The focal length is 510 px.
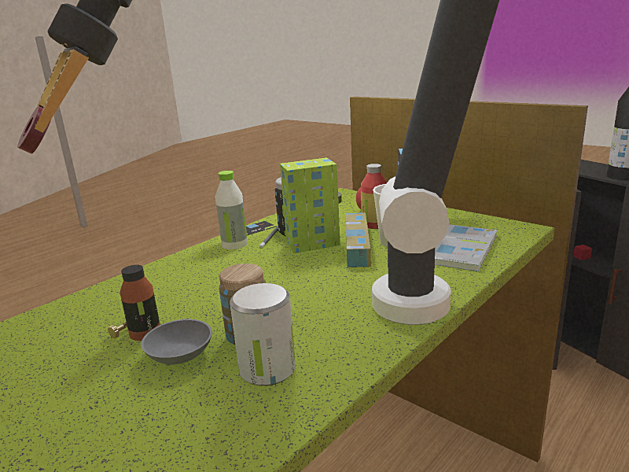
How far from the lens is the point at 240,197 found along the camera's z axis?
1.04 m

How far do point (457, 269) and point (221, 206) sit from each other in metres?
0.47

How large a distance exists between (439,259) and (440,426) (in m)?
0.79

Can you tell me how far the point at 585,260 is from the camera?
1.76 meters

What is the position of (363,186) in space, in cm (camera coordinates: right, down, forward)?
(10.6, -10.7, 110.1)

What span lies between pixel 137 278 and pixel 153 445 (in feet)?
0.83

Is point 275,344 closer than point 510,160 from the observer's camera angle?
Yes

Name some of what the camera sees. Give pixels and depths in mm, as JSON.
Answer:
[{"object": "box", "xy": [310, 204], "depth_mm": 997}, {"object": "bowl", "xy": [177, 341], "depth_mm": 738}, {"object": "book", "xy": [464, 247], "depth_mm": 971}, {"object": "card", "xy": [259, 227], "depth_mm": 1170}]

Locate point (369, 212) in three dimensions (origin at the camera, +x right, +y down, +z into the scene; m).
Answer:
(0.120, -0.052, 1.110)

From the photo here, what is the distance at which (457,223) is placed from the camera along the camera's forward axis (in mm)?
1127

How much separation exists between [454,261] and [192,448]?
560 mm

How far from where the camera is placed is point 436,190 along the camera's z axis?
702 mm

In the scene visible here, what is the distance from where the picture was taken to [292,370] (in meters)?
0.65

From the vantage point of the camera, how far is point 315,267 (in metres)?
0.96

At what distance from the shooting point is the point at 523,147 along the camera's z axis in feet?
3.71

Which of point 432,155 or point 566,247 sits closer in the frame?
point 432,155

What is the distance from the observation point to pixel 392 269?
76.1 centimetres

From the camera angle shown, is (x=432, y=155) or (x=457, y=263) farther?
(x=457, y=263)
